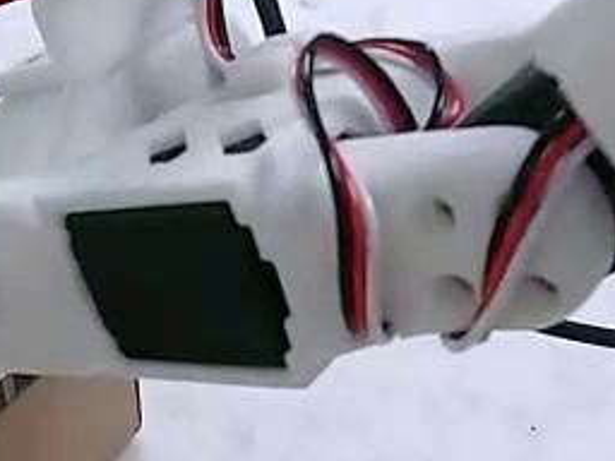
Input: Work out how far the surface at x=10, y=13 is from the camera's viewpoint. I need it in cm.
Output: 57.5 cm
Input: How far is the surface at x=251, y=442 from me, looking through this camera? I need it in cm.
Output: 30.0 cm
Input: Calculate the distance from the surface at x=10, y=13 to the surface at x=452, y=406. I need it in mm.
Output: 368 mm
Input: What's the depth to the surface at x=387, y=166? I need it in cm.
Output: 15.1 cm
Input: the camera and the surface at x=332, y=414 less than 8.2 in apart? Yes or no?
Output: no
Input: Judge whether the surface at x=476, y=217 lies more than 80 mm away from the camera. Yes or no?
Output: yes
